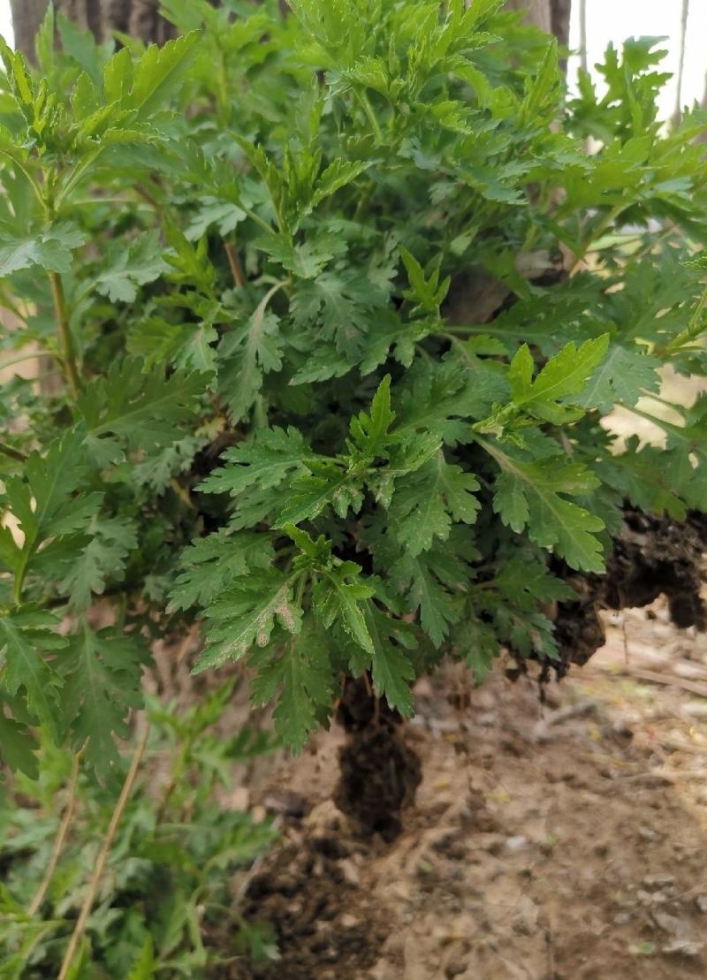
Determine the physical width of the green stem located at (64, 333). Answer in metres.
Something like 0.006 m.
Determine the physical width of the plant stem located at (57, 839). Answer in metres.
Something like 0.005 m.
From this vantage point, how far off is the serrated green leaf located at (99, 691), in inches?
About 17.6 in.
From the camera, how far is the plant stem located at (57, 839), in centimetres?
61.9 cm.
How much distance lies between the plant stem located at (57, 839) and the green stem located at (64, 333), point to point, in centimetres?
Estimated: 31.7 cm.
